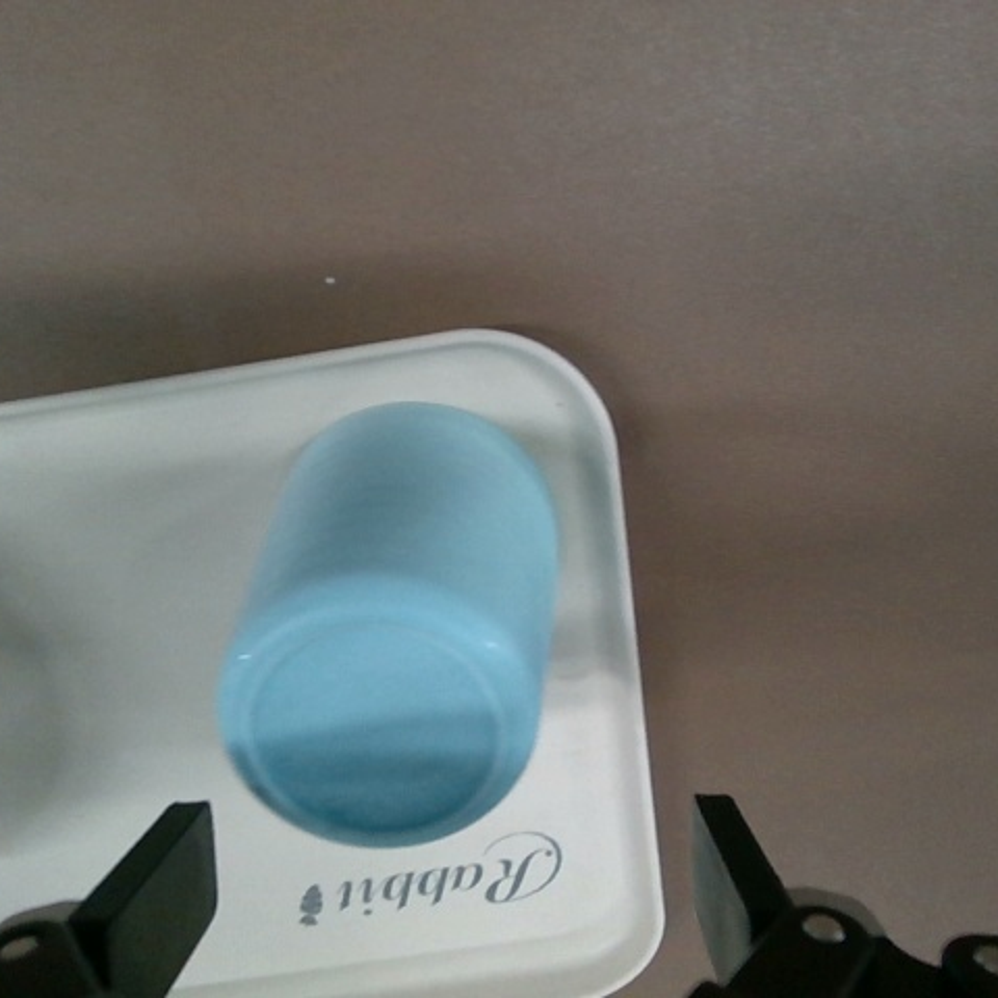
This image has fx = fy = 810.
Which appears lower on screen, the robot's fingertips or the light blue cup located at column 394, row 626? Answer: The robot's fingertips
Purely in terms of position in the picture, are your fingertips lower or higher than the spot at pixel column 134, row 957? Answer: Higher
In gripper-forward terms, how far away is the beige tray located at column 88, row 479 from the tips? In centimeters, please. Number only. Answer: 4.8
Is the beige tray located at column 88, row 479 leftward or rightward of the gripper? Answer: left
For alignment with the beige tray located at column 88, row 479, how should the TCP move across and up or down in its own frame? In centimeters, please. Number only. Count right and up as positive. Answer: -9.8, 6.6
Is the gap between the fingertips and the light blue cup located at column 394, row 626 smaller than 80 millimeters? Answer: Yes
